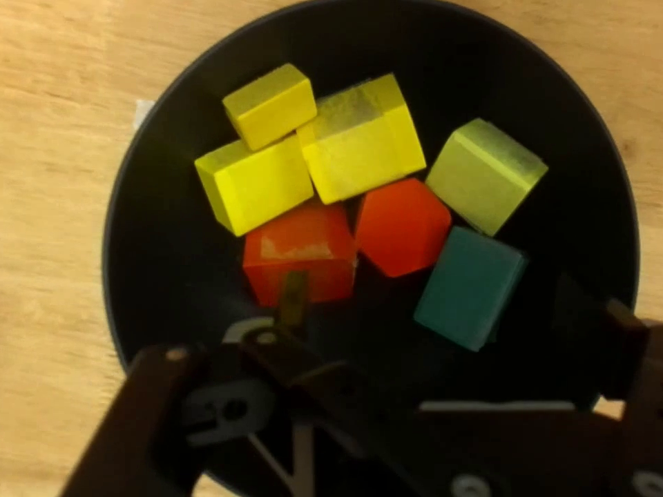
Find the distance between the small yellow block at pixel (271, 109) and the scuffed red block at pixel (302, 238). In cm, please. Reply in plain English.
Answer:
Just about 4.8 cm.
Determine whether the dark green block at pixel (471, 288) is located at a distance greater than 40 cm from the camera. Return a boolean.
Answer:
False
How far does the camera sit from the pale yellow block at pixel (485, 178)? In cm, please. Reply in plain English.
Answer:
I'd estimate 18.6 cm.
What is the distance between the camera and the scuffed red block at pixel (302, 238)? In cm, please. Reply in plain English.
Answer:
Looks like 18.9 cm.
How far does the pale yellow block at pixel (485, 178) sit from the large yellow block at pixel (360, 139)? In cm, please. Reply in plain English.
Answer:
Around 4.9 cm, point to point.
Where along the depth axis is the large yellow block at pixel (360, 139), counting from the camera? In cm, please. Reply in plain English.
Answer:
It's roughly 18.1 cm from the lens.
